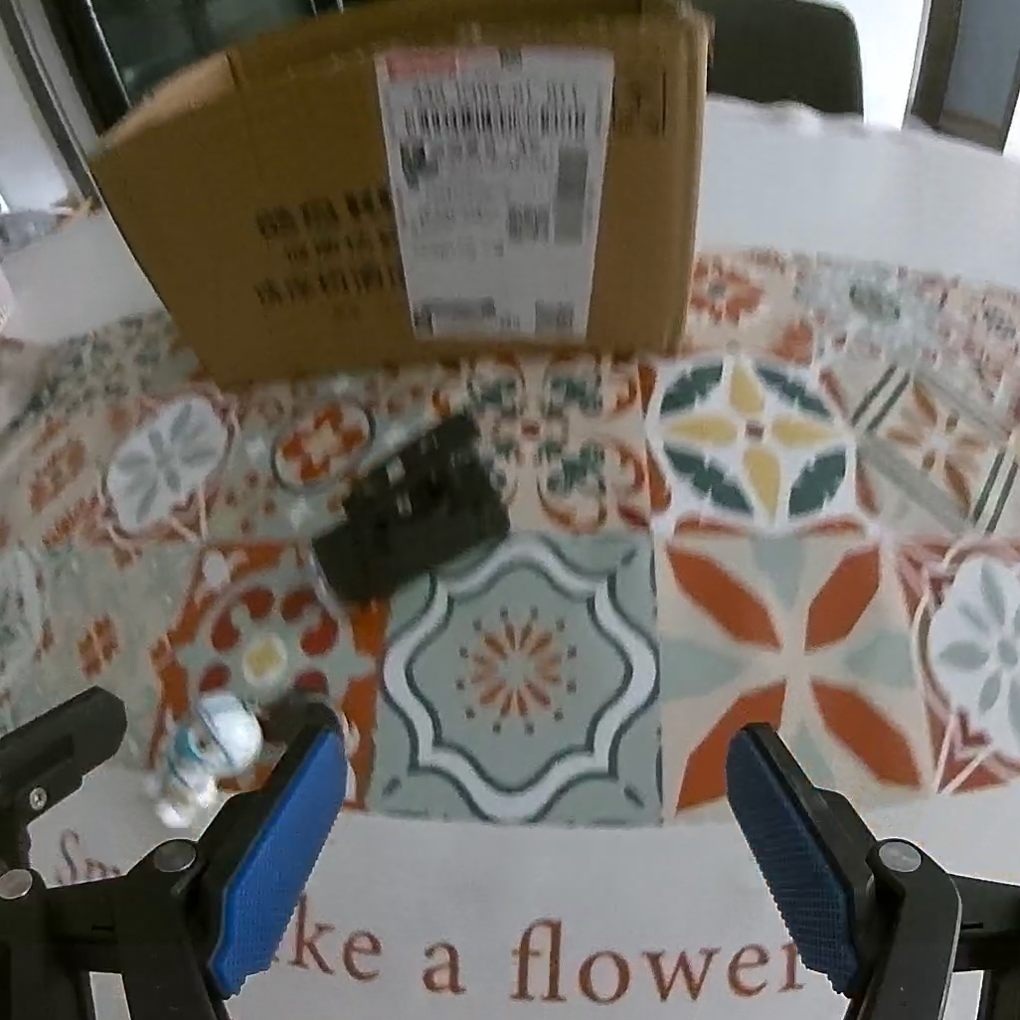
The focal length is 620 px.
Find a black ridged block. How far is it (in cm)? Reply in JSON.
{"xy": [416, 511], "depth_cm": 19.5}
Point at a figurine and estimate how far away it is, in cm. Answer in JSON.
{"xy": [210, 750], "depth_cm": 16.8}
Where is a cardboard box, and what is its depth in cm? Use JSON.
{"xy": [426, 185], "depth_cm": 18.4}
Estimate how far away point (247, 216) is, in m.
0.19
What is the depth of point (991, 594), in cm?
19.0
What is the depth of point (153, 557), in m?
0.23
